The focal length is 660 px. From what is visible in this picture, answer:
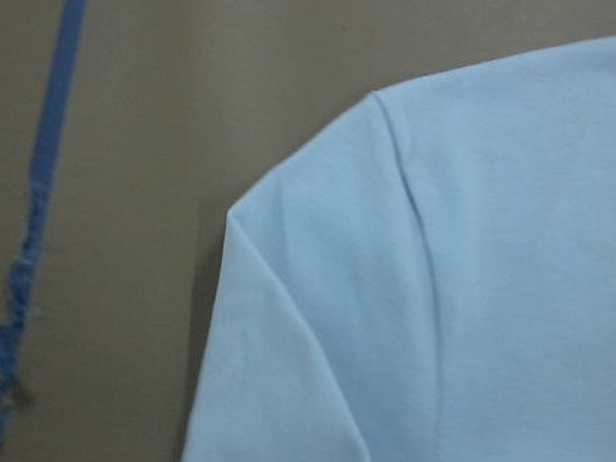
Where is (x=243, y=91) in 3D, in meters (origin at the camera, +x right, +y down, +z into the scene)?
(-0.028, -0.060, 0.285)

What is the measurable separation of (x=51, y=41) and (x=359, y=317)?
0.590ft

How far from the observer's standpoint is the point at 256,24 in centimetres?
29.9

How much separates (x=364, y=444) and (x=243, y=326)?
59mm

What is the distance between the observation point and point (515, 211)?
269 mm

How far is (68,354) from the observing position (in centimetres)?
23.6

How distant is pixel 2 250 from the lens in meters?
0.25

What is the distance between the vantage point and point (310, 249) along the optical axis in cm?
25.7

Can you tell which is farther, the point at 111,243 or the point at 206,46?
the point at 206,46

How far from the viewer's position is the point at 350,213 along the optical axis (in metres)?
0.26

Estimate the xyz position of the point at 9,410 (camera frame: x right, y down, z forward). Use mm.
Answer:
(-103, 62, 227)

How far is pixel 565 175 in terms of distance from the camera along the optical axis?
27.7 centimetres

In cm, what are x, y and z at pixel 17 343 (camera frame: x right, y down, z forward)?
(-10.4, 4.0, 23.7)

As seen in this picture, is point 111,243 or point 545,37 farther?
point 545,37

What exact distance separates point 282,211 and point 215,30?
0.309ft

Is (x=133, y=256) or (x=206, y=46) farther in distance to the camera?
(x=206, y=46)

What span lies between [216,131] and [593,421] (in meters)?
0.18

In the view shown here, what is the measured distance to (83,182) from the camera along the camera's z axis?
0.864ft

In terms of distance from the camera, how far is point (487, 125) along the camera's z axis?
0.933 feet

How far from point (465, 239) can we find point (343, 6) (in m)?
0.12

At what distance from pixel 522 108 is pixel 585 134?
0.094 feet

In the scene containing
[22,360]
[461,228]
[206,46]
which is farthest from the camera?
[206,46]

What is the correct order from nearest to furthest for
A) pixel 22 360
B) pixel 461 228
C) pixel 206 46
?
pixel 22 360 → pixel 461 228 → pixel 206 46
